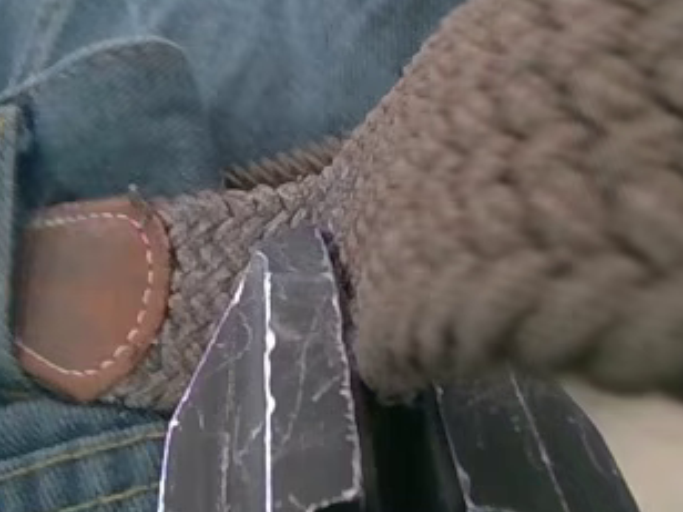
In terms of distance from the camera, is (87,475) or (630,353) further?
(87,475)

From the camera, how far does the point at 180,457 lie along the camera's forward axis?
0.066 m

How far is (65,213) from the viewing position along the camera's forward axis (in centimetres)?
14.4

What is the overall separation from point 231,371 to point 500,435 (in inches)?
0.83

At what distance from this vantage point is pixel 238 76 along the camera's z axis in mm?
161

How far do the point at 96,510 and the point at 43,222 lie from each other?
4.8 centimetres

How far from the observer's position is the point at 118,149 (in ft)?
0.466

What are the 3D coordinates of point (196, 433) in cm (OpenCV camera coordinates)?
(-1.1, 1.3, 6.7)

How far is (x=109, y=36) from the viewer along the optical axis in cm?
19.7

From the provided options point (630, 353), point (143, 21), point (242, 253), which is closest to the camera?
point (630, 353)

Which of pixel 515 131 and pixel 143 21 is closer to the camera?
pixel 515 131

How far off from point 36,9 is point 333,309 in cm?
18.5

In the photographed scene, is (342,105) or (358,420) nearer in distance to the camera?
(358,420)

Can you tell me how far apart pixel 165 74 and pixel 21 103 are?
0.027m

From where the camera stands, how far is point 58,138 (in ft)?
0.470

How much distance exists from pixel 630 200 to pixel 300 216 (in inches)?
2.44

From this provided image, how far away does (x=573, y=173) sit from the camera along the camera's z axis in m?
0.061

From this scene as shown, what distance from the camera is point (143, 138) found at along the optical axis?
141 millimetres

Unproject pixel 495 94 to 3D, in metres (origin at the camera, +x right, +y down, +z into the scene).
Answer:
(0.011, -0.012, 0.065)

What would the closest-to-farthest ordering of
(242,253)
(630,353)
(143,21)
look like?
1. (630,353)
2. (242,253)
3. (143,21)

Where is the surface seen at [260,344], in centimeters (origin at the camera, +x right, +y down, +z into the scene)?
(-0.7, 0.7, 7.1)

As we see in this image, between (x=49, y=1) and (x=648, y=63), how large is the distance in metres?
0.196

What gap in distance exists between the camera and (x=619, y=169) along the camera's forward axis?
2.35 inches
